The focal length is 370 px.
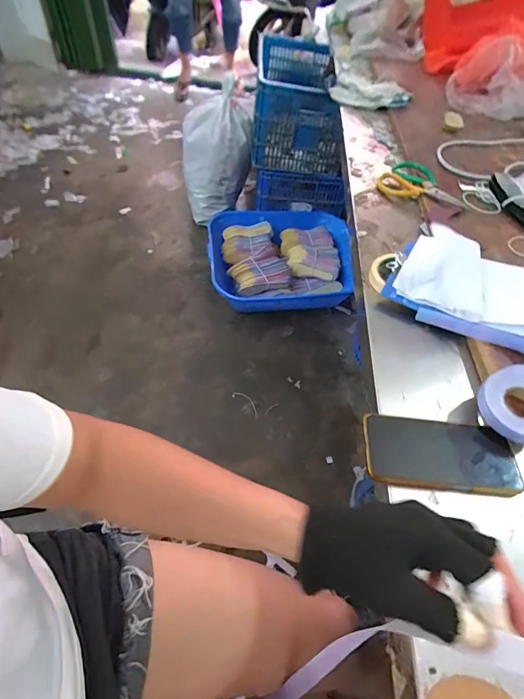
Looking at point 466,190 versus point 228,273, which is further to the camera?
point 228,273

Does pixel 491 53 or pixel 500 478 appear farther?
pixel 491 53

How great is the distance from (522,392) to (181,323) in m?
1.22

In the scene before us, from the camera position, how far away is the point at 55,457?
254 mm

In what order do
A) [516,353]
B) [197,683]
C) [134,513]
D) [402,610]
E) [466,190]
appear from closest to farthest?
[402,610], [134,513], [197,683], [516,353], [466,190]

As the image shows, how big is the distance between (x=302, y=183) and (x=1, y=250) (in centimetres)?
130.8

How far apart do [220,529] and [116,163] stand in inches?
88.43

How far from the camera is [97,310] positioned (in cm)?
149.5

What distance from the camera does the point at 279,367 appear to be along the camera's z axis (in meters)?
1.29

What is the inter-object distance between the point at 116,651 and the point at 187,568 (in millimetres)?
108

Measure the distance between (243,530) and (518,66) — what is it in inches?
45.35

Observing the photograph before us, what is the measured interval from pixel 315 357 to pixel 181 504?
1027 millimetres

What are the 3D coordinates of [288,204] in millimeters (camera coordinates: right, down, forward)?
(121, -669, 1688)

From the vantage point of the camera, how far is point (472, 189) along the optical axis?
2.377ft

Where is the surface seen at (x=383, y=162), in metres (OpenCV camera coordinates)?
(0.270, -0.414, 0.812)

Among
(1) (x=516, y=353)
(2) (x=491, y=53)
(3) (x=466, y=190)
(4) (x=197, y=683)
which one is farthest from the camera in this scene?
(2) (x=491, y=53)

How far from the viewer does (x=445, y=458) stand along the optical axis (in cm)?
40.1

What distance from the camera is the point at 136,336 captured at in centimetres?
147.3

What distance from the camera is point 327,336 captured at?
4.617 feet

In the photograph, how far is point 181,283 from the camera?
4.989 ft

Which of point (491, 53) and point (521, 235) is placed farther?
point (491, 53)

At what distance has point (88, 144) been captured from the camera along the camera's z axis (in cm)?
207.2

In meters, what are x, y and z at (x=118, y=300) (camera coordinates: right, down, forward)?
(-0.590, -0.200, 1.500)
